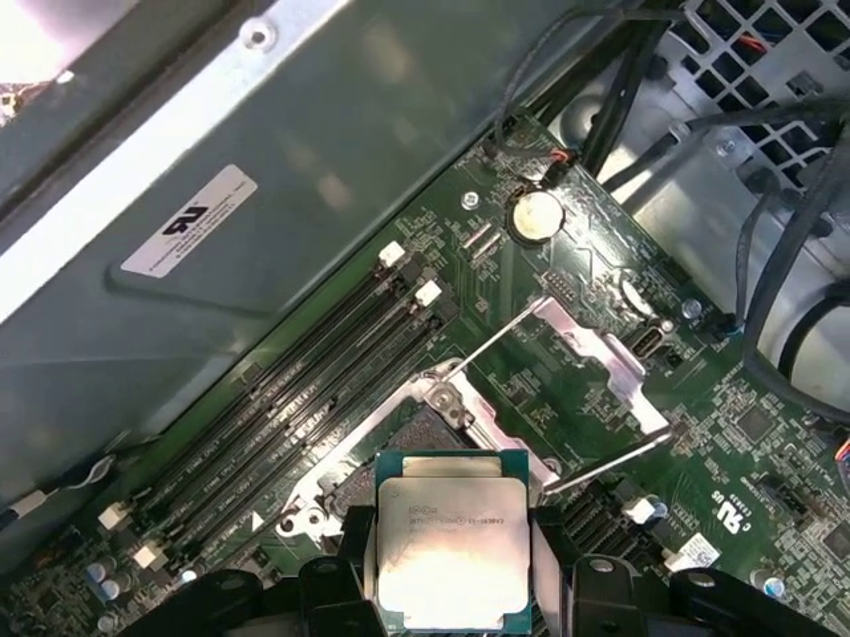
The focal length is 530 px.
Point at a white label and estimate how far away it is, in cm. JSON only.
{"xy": [231, 186], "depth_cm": 10.8}
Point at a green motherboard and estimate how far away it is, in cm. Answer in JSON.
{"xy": [745, 490], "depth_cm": 21.2}
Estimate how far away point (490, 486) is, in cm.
15.3
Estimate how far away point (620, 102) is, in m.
0.225
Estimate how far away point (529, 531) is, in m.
0.150
